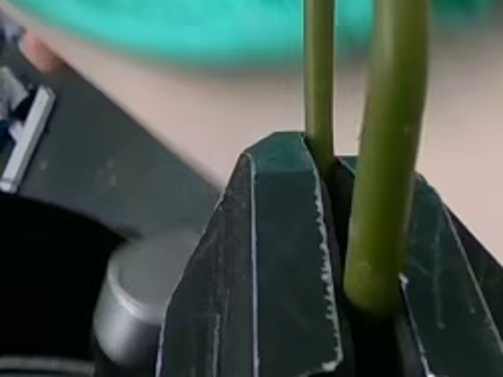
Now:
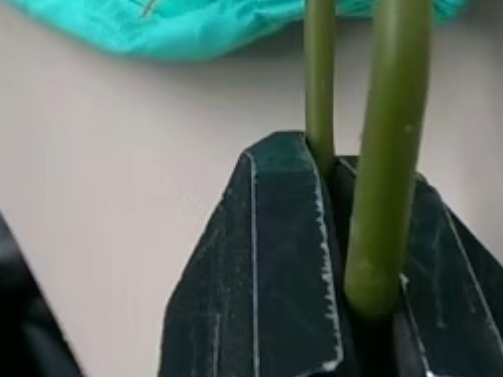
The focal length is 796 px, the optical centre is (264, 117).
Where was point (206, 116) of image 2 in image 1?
hidden
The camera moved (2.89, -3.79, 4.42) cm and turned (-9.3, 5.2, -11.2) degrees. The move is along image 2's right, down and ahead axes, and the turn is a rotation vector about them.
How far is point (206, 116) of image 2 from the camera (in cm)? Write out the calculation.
Same point in image 1: hidden, so can't triangulate
Depth by eye ≈ 16.2 cm
